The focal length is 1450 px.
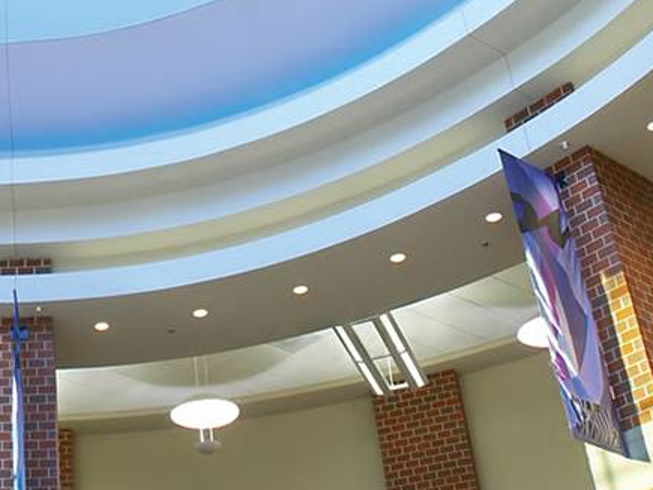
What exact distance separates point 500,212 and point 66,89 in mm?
6348

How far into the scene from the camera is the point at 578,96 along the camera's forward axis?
1711 cm

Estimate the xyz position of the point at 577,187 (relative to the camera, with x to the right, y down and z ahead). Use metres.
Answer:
(2.68, -0.67, 17.52)

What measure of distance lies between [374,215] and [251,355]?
7.12m

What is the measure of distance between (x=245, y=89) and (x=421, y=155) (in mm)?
2906

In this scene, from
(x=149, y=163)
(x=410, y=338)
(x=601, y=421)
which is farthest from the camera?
(x=410, y=338)

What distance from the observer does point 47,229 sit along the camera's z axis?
67.1ft

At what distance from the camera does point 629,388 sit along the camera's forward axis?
16.1m

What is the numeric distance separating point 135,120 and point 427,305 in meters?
5.66

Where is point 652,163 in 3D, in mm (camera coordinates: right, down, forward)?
(3560, -967, 18025)

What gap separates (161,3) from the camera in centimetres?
2009

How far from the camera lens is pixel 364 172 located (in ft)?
64.2

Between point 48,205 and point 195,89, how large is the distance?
267cm

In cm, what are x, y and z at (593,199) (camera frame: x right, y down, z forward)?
(281, -53, 1726)

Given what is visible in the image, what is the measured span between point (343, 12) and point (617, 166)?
4.09 m

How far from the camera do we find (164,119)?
2115cm

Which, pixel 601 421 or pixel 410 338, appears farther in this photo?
pixel 410 338

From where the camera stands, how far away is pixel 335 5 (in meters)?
19.5

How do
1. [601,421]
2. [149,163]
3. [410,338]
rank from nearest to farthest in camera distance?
[601,421] → [149,163] → [410,338]

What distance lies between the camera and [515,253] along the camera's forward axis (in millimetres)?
19572

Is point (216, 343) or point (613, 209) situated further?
point (216, 343)

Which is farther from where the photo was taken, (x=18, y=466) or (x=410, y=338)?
(x=410, y=338)

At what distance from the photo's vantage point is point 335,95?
1936cm
